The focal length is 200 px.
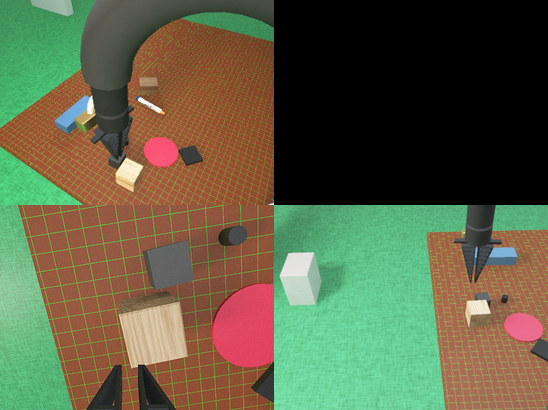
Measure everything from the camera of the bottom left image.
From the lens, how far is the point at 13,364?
1116 mm

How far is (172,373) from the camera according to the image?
0.760ft

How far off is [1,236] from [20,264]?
15.2 cm

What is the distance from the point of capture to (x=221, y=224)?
19.1cm

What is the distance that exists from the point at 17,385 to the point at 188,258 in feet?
4.426

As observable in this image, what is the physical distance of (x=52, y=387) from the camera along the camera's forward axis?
1176mm

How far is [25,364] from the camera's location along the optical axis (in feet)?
3.677

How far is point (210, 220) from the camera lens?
7.44 inches

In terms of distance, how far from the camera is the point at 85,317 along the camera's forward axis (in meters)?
0.205

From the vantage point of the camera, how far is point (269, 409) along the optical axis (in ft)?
0.841

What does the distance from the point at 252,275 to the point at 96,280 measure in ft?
0.527

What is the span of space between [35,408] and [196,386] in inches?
51.60

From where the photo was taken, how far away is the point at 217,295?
210 mm

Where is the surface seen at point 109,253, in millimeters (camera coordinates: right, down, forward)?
(-27, -54, 189)

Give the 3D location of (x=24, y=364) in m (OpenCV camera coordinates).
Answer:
(-0.660, 0.336, 1.122)

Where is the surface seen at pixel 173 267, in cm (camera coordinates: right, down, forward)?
(3.1, -3.4, 16.5)
